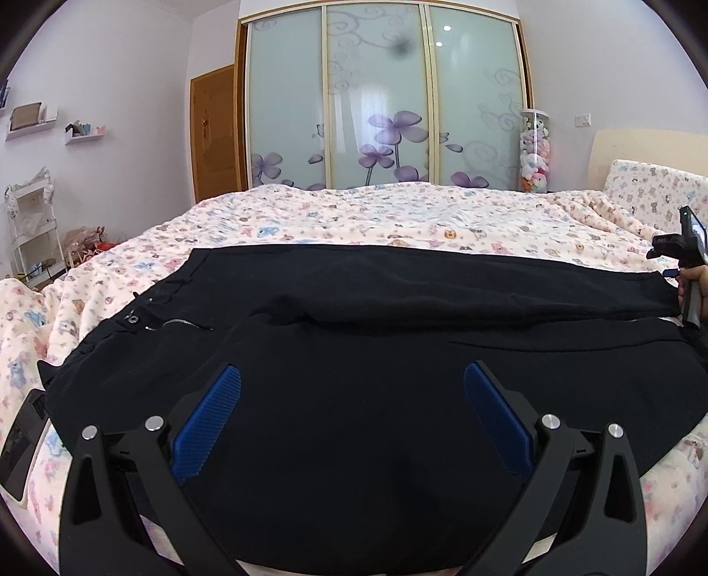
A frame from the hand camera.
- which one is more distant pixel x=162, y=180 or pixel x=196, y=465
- pixel x=162, y=180
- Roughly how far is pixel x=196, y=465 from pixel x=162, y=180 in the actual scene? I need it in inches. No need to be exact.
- around 125 inches
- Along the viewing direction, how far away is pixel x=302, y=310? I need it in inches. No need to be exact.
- around 9 inches
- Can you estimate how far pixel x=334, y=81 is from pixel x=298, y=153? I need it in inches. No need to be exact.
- around 28 inches
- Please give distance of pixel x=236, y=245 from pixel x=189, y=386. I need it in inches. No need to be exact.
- around 15 inches
